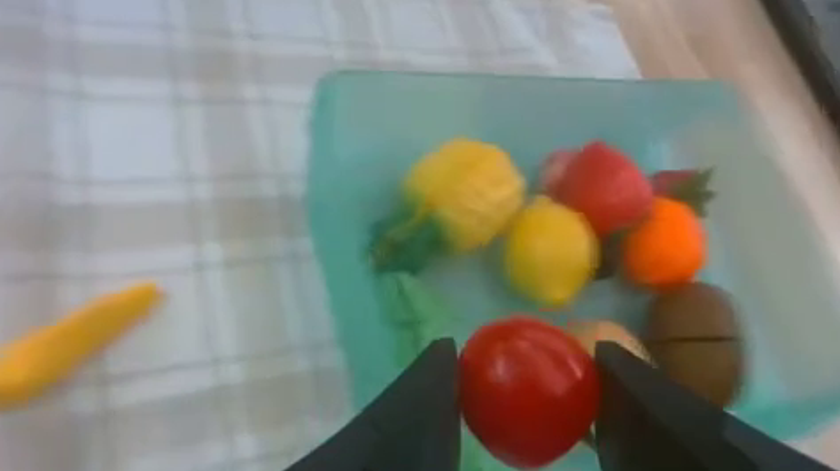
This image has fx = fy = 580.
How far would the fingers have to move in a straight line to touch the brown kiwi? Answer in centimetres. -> approx 18 centimetres
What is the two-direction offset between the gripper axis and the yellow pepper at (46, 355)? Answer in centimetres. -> It's 15 centimetres left and 3 centimetres down in the gripper's frame.
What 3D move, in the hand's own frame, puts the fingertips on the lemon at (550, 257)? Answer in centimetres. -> Using the gripper's own axes, the move from the fingertips to the lemon at (550, 257) is 2 centimetres right, 3 centimetres down and 15 centimetres forward.
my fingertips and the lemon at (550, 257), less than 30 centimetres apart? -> yes
